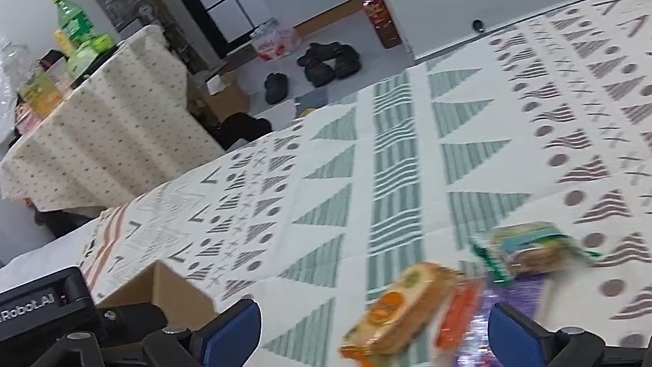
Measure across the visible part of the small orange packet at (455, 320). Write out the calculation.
Physical span: about 5.4 cm
Edge pixels: (440, 353), (476, 279)
Span in pixels = sqrt((476 - 440)^2 + (353 - 279)^2) = 82 px
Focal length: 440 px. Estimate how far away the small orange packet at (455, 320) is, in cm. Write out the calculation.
Depth = focal length * physical span / span in pixels = 440 * 5.4 / 82 = 29.0 cm
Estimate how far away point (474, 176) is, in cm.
40.1
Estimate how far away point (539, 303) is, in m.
0.266
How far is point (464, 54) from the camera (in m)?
0.578
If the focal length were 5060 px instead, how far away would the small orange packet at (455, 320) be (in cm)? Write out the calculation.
Depth = focal length * physical span / span in pixels = 5060 * 5.4 / 82 = 333.2 cm
